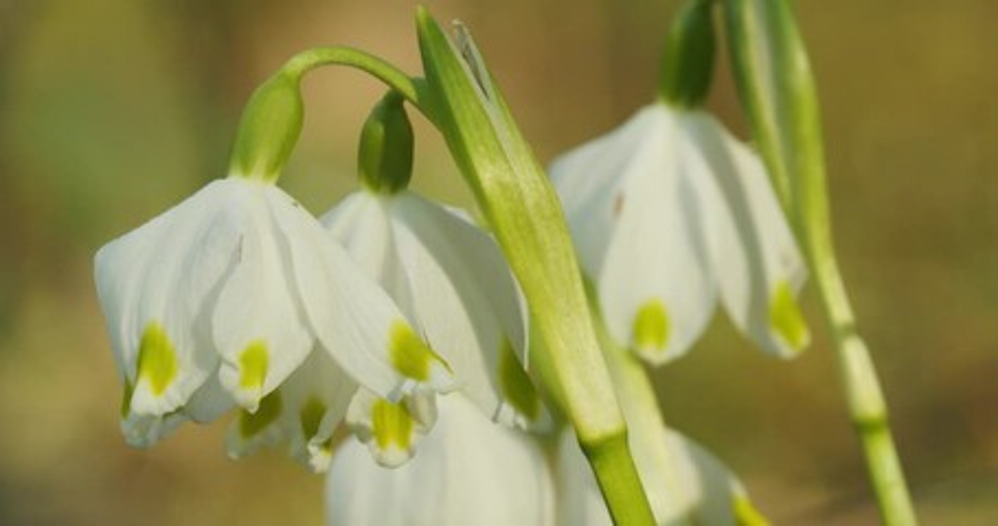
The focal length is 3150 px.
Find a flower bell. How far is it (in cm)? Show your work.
Position in the image: (248, 299)
Edges: (130, 233), (441, 386)
Span in the image = √((441 - 130)² + (386 - 233)²) = 347 px
True span ≈ 2.3 cm
Depth = focal length · true span / span in the image = 3150 · 2.3 / 347 = 20.9 cm
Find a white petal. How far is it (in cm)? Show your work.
Position in the image: (659, 248)
Edges: (654, 362), (663, 108)
Span in the image = √((663 - 654)² + (362 - 108)²) = 254 px
True span ≈ 2.0 cm
Depth = focal length · true span / span in the image = 3150 · 2.0 / 254 = 24.8 cm
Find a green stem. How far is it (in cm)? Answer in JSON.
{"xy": [365, 66], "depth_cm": 20.7}
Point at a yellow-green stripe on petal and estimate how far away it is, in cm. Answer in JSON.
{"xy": [516, 382], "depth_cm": 21.3}
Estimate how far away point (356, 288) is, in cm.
20.6
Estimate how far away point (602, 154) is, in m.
0.256
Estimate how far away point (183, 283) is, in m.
0.205
